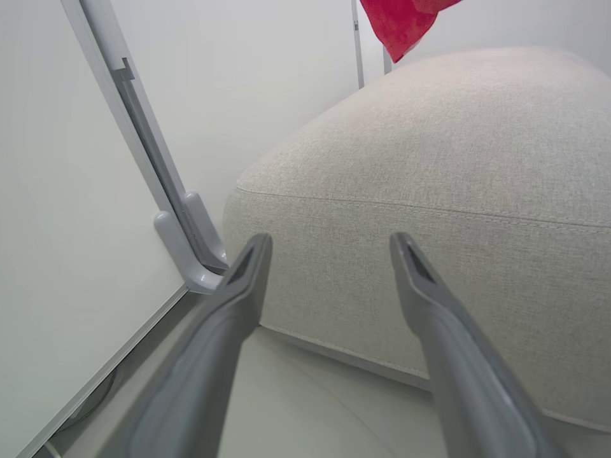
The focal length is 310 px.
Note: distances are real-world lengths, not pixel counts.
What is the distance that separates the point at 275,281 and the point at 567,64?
2.279 feet

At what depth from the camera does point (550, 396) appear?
27.9cm

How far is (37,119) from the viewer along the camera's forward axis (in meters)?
0.436

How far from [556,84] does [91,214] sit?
740mm

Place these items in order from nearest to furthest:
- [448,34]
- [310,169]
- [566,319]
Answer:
[566,319] < [310,169] < [448,34]

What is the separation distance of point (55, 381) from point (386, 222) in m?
0.541

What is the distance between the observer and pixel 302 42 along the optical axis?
39.20 inches

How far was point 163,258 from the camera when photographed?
640 millimetres

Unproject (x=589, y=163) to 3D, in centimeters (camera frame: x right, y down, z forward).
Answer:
(25.0, -5.8, 24.2)

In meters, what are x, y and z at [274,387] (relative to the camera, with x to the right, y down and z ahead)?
(-0.051, 0.267, 0.536)

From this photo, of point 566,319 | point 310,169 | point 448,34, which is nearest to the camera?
point 566,319

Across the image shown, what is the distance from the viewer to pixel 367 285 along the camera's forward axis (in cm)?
32.9

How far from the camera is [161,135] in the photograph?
0.605 meters

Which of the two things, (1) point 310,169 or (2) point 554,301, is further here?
(1) point 310,169

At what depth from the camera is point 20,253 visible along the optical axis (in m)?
0.436

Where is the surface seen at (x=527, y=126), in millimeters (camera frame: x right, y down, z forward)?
(241, -111, 307)

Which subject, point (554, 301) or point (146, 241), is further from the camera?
point (146, 241)

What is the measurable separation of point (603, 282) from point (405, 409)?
344 millimetres

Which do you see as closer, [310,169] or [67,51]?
[310,169]

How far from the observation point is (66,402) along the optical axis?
50.5 centimetres

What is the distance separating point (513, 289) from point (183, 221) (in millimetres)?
612

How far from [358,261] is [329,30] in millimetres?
1141

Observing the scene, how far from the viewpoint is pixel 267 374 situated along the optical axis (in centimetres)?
55.9
